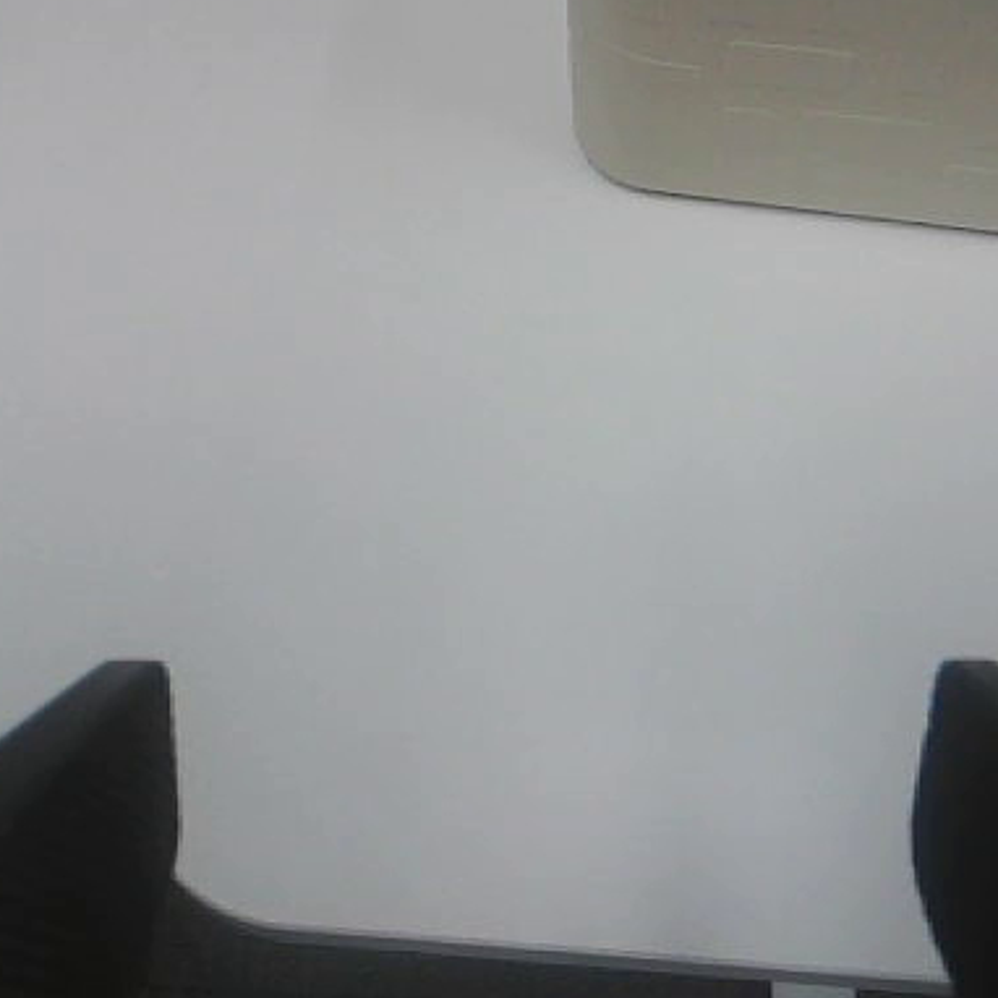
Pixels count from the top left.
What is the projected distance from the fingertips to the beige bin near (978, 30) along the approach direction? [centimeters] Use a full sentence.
For the fingertips to be even with the beige bin near (978, 30), the arm must advance 27.3 cm.

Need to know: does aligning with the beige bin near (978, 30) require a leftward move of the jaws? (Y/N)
N

